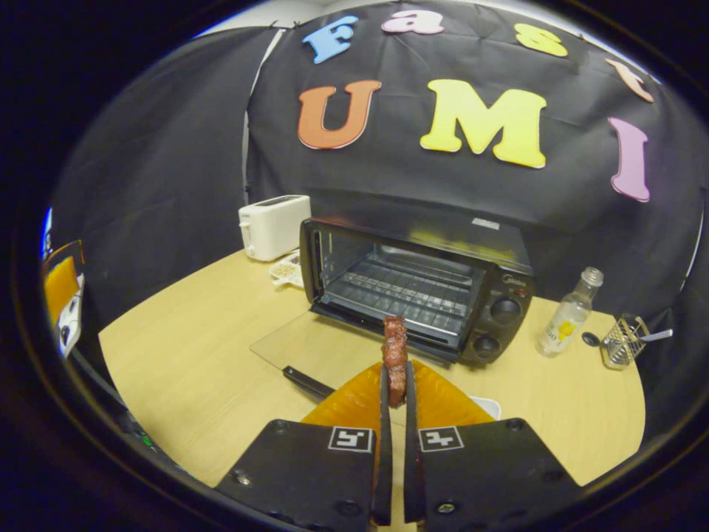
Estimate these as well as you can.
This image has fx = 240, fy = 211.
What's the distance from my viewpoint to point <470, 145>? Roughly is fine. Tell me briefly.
The camera is 51cm from point <470, 145>.

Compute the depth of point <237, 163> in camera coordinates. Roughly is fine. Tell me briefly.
Roughly 74cm from the viewpoint.

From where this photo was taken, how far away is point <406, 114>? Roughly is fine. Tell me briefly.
I'd say 55cm.

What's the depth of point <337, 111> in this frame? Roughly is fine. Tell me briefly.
It's about 60cm away.

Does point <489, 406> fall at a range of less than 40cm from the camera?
yep

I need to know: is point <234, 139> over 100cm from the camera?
nope

